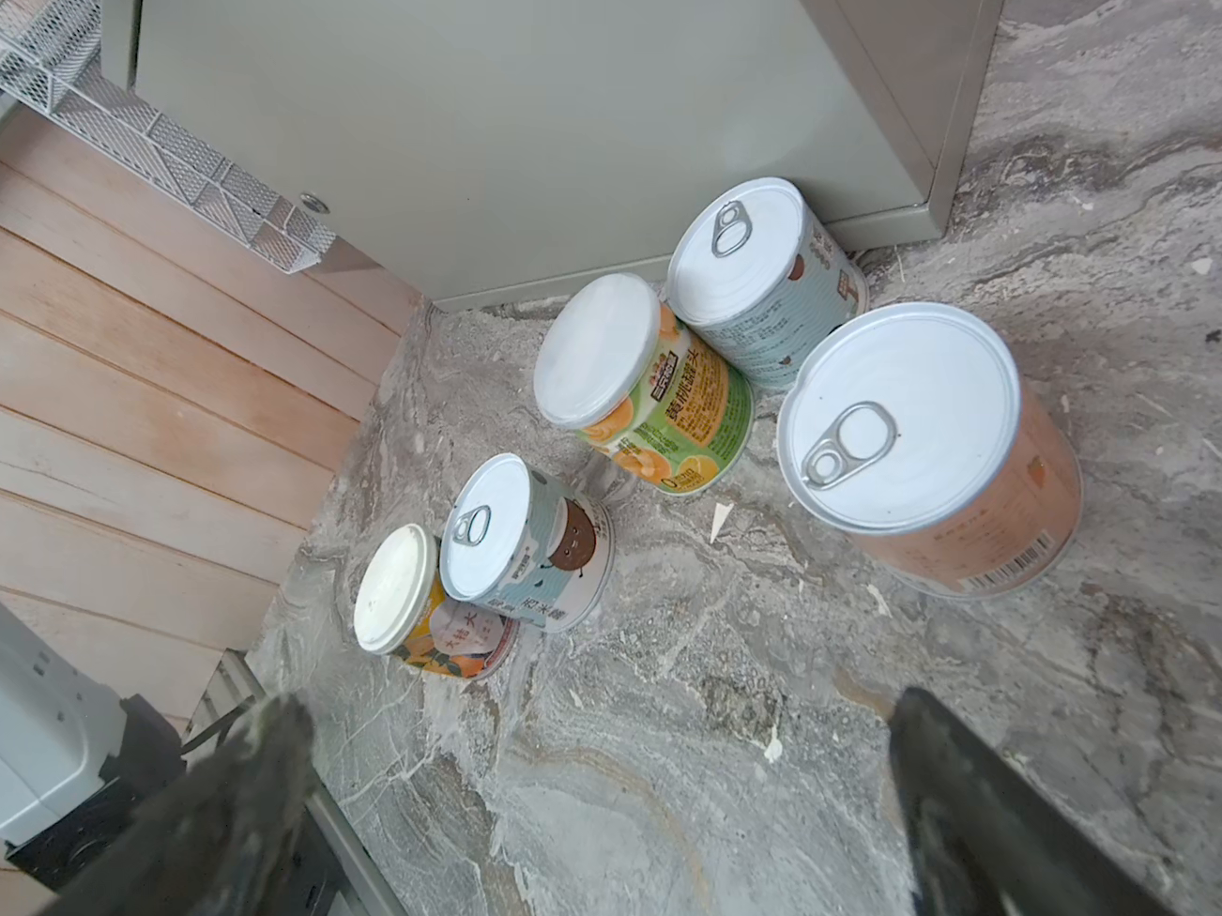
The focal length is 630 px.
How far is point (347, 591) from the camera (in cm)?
55.5
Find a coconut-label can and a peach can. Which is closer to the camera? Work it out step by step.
Coconut-label can: pixel (764, 286), depth ≈ 26.7 cm
Peach can: pixel (927, 458), depth ≈ 18.3 cm
Depths: 18.3 < 26.7
Answer: peach can
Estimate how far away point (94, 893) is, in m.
0.06
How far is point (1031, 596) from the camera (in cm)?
20.0
